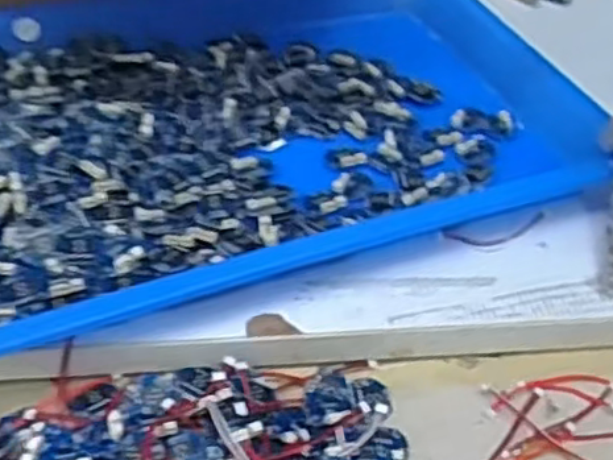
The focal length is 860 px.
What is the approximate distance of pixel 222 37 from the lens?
0.747 m

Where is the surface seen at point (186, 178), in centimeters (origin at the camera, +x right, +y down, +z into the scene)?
(-7.9, -3.2, 58.3)

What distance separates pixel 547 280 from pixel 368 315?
11.9 cm

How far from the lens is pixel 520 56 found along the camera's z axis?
0.708 m

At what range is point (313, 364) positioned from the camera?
0.496m

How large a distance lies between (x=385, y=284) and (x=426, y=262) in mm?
32

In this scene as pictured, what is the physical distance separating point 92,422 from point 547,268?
0.961 feet

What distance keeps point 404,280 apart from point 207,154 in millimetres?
168

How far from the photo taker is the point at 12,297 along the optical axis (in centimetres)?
50.4

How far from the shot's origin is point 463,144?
2.086 ft

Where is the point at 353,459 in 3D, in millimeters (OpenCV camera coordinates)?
(25, 121, 439)

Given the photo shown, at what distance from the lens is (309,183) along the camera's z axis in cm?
59.2

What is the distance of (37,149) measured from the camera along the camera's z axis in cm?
60.4

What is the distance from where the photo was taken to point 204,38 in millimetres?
742

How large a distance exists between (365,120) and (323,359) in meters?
0.220

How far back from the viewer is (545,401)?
49.0cm

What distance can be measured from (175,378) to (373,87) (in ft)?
1.007

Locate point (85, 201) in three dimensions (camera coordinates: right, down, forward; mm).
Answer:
(-138, -16, 555)
